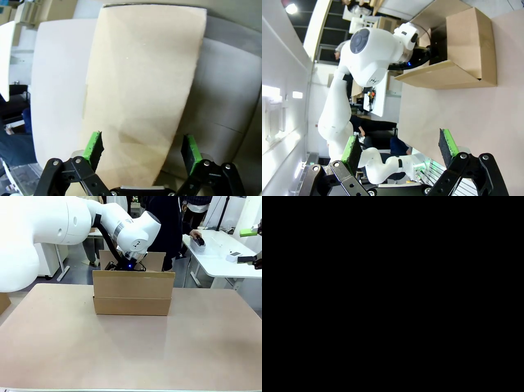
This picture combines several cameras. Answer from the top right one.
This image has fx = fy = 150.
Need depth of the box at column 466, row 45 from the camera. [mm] 389 millimetres
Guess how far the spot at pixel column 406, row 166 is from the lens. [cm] 88.2 centimetres
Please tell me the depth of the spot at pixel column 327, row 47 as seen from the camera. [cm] 469.7 centimetres
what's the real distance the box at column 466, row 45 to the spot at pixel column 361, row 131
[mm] 2606 millimetres
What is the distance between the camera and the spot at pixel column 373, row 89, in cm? 211.8 centimetres
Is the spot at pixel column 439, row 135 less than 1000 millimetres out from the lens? yes
